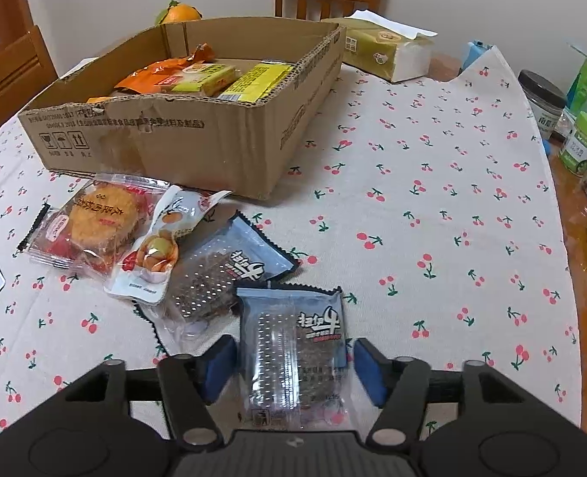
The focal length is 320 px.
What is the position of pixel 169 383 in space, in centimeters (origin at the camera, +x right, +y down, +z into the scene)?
(-3.3, 3.8, 7.4)

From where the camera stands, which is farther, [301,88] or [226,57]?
[226,57]

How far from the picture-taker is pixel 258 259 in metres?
0.183

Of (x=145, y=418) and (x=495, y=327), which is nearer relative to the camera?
(x=145, y=418)

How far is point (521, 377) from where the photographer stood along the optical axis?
14.7cm

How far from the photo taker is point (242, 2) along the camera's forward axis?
1.036m

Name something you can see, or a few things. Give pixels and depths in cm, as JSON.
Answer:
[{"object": "grey-blue packet", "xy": [293, 340], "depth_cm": 13.3}]

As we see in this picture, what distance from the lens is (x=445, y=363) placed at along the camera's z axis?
15.6 centimetres

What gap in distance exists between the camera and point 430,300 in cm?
18.1

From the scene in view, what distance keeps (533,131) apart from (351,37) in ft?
0.828

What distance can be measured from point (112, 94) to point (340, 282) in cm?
34.3

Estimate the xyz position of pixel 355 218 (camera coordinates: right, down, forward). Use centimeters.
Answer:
(4.2, -1.4, 21.9)

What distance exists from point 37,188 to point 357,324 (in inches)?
12.76

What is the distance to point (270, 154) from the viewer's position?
19.4cm

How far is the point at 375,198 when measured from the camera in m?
0.231

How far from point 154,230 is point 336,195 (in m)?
0.128

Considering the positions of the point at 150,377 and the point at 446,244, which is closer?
the point at 150,377

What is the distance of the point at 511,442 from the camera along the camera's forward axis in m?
0.042
